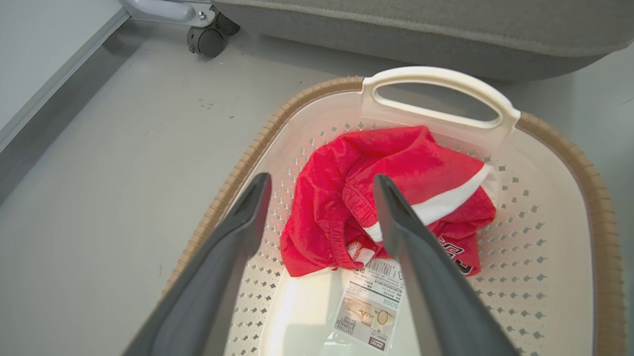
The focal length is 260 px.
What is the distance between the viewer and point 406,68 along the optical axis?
182mm

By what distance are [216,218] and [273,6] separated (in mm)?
296

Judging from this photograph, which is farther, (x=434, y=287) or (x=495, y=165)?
(x=495, y=165)

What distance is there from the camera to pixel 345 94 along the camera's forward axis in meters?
0.211

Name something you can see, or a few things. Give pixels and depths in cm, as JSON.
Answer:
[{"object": "black caster", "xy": [207, 40], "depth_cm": 44.7}, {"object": "shorts", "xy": [400, 161], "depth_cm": 21.1}, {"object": "paper label", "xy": [370, 312], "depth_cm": 26.6}]

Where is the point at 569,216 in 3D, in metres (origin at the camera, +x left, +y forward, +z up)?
(-0.168, 0.164, -0.026)

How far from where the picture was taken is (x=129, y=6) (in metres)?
0.450

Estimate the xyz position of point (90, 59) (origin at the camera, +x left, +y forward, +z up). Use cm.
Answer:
(50.0, 52.6, 26.1)

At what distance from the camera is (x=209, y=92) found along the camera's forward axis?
43.6 cm

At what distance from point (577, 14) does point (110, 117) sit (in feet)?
2.131

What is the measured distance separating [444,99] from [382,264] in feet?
0.828

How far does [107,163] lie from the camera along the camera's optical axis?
0.401 metres

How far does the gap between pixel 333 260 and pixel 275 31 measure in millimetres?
344

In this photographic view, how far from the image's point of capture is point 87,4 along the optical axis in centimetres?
40.3

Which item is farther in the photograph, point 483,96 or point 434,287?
point 483,96

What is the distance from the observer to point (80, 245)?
34.8cm

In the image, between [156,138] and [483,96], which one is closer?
[483,96]

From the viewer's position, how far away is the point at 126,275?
322 mm
